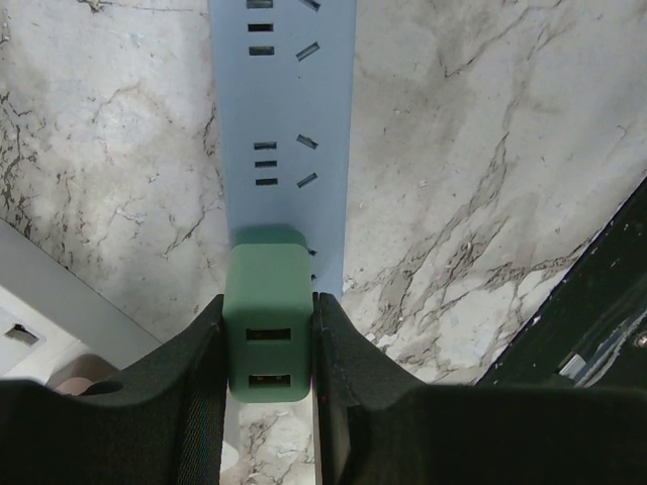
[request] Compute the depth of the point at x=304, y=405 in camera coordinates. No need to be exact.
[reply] 25 cm
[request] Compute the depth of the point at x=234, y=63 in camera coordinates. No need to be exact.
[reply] 13 cm
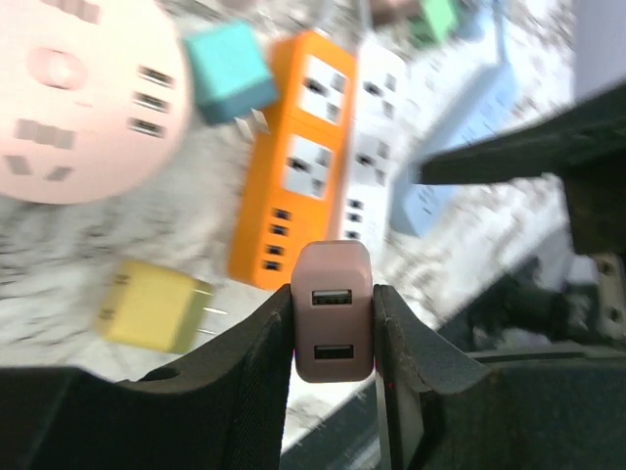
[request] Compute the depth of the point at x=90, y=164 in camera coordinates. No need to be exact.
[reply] 19 cm
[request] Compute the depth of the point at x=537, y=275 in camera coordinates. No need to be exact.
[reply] 61 cm
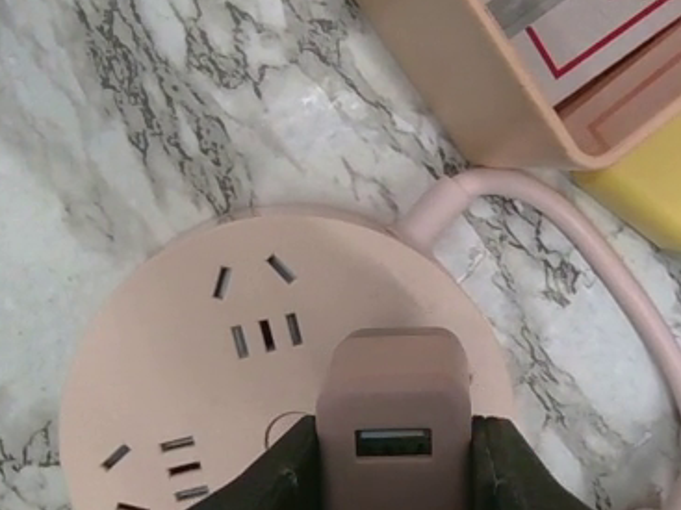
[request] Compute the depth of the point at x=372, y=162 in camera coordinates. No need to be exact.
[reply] 21 cm
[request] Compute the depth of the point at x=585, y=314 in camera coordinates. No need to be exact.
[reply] 22 cm
